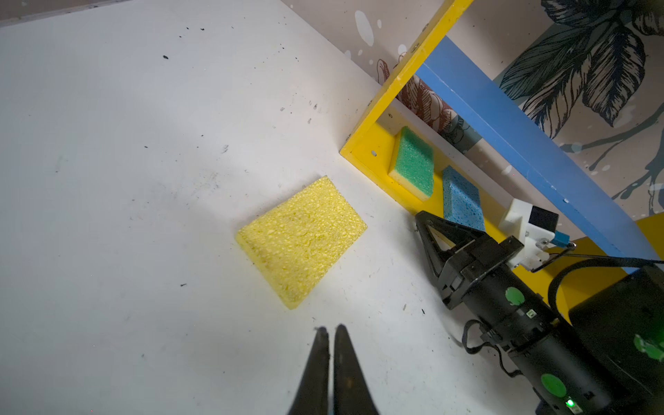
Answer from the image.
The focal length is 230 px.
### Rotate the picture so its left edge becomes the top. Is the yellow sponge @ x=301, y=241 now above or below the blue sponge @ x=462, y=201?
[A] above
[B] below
A

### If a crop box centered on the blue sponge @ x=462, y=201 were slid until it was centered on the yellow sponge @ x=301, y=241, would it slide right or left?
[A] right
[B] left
B

